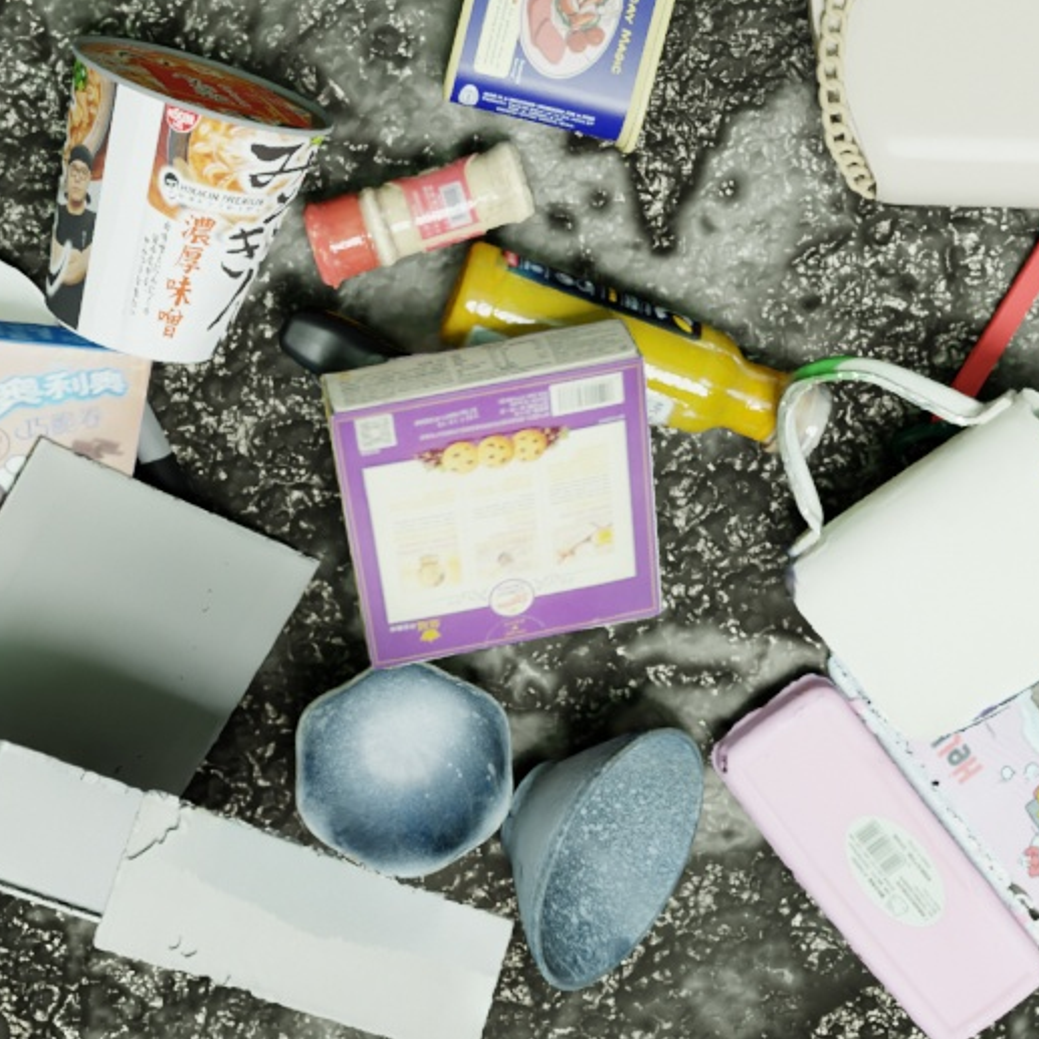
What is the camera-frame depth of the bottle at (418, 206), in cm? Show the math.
Edge pixels: (311, 248), (526, 177)
Physical span across the view ≈ 10.9 cm
Apparent span = √((526 - 311)² + (248 - 177)²) = 226 px
Focal length ≈ 1840 px
Depth = focal length × physical span / apparent span = 1840 × 10.9 / 226 = 88.7 cm
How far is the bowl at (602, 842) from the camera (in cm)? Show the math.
Edge pixels: (598, 744), (598, 981)
Physical span across the view ≈ 11.7 cm
Apparent span = 981 - 744 = 237 px
Depth = focal length × physical span / apparent span = 1840 × 11.7 / 237 = 90.8 cm
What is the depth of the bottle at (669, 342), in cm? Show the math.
Edge pixels: (457, 285), (824, 430)
Physical span across the view ≈ 19.0 cm
Apparent span = √((824 - 457)² + (430 - 285)²) = 395 px
Depth = focal length × physical span / apparent span = 1840 × 19.0 / 395 = 88.5 cm
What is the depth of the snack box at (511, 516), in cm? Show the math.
Edge pixels: (345, 520), (653, 465)
Physical span across the view ≈ 14.6 cm
Apparent span = √((653 - 345)² + (520 - 465)²) = 313 px
Depth = focal length × physical span / apparent span = 1840 × 14.6 / 313 = 85.8 cm
